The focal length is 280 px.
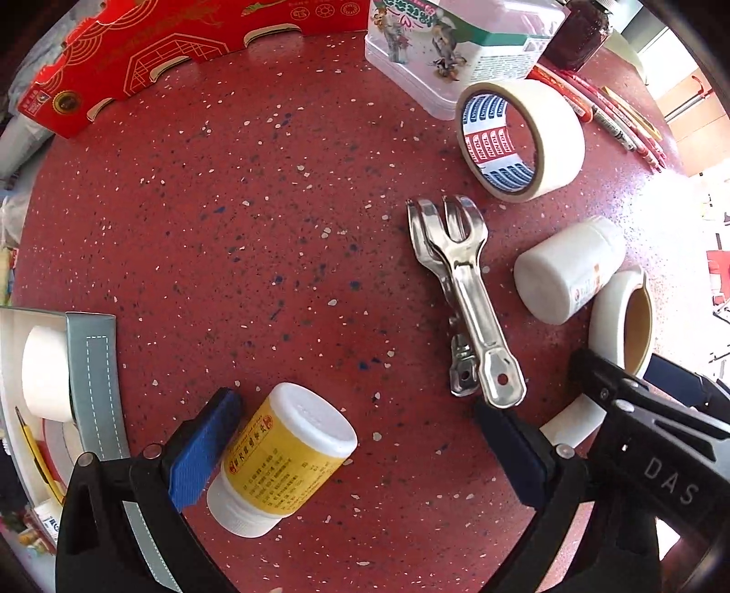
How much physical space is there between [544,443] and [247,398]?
0.348 feet

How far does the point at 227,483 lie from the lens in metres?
0.072

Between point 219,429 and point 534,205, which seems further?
point 534,205

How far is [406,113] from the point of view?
106mm

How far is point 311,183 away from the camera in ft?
0.342

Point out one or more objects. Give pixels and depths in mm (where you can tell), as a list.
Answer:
- yellow-labelled white bottle (283,461): 68 mm
- clear plastic box (456,46)
- white pill bottle (567,269)
- masking tape roll (519,139): 107 mm
- red carton (150,50)
- grey box (91,388)

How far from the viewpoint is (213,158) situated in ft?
0.343

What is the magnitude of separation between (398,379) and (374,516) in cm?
6.6

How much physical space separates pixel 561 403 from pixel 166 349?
184 mm

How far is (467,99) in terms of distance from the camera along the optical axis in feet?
0.272

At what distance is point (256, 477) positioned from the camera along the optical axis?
0.226 ft

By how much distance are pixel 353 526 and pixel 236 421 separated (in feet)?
0.232

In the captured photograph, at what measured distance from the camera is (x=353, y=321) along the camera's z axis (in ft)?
0.336

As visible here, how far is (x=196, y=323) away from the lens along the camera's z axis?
102 mm

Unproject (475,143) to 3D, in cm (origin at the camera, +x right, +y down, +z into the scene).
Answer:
(5.1, -7.2, 9.8)

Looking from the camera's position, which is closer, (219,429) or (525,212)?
(219,429)

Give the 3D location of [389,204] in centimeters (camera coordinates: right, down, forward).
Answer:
(1.2, -4.2, 10.4)
